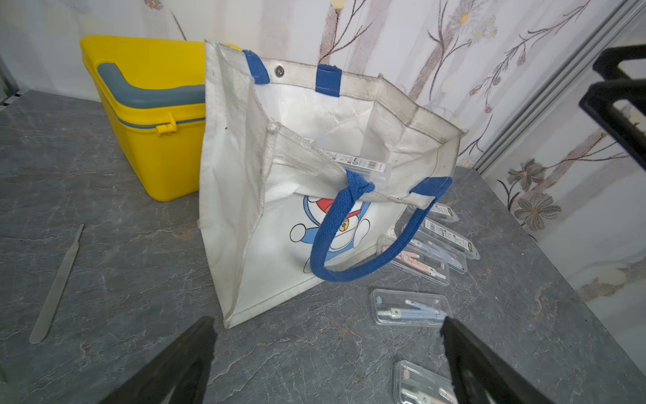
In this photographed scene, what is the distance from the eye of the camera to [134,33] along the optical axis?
15.18 inches

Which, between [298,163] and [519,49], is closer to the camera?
[298,163]

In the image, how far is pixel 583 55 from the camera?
56.5 centimetres

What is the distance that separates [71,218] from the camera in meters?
0.274

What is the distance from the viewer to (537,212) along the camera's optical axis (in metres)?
0.654

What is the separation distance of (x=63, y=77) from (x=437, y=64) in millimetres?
752

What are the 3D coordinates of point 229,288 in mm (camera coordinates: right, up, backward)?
(-117, -97, -265)

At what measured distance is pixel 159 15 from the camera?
377 millimetres

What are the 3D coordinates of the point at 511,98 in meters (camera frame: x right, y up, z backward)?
(0.526, 0.273, -0.648)

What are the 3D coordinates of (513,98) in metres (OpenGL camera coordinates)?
(0.533, 0.273, -0.650)

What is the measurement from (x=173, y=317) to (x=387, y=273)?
30.1 cm

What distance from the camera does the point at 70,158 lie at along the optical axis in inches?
12.68

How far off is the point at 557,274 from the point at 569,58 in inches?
20.64

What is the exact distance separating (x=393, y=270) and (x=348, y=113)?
0.254 metres

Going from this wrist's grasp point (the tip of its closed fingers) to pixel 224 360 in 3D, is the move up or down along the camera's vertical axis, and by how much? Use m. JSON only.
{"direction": "down", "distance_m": 0.110}

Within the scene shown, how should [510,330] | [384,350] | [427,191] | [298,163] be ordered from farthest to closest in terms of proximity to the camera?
[510,330], [384,350], [427,191], [298,163]

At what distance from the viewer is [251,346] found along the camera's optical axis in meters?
0.255

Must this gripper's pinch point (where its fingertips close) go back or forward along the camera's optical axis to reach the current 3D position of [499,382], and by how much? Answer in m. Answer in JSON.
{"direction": "back", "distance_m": 0.035}

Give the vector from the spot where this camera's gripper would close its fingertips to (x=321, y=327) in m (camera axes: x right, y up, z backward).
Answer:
(-0.009, -0.104, -0.196)

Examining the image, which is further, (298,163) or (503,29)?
(503,29)

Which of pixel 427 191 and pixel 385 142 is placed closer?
pixel 427 191

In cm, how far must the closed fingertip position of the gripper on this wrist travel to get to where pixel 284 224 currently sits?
15.6

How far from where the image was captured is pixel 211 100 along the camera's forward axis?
0.213 m

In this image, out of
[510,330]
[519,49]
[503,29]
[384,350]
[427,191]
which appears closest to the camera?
[427,191]

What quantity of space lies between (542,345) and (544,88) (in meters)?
0.630

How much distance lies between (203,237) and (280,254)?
12.6 centimetres

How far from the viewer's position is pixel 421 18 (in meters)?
0.466
